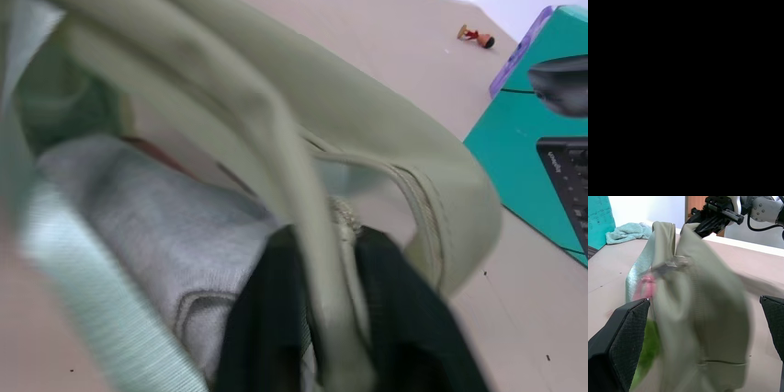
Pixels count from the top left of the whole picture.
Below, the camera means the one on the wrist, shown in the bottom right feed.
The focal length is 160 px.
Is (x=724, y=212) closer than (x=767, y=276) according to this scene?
Yes

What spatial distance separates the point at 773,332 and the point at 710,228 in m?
0.227

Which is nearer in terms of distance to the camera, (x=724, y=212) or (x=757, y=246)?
(x=724, y=212)

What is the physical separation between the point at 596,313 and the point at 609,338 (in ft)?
0.928

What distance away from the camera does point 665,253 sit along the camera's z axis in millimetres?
147

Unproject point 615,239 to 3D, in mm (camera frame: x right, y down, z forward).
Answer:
(-265, -204, 604)

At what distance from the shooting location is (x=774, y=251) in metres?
0.600

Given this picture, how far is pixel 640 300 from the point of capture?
9.5 cm

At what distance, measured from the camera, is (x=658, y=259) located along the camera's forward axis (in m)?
0.140

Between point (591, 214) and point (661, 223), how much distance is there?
45.1 centimetres

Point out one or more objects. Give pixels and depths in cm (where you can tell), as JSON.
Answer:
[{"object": "pink clasp", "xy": [646, 284], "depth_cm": 12.4}, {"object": "green plush keychain", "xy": [648, 339]}]

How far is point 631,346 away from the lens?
0.074 m

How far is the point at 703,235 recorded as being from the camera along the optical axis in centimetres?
27.1

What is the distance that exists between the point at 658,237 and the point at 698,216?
148 mm

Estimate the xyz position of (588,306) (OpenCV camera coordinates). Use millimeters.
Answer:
(-194, 25, 321)

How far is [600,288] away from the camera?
37.2 centimetres

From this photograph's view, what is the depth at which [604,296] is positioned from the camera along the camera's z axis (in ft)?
1.135

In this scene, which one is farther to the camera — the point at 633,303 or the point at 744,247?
the point at 744,247
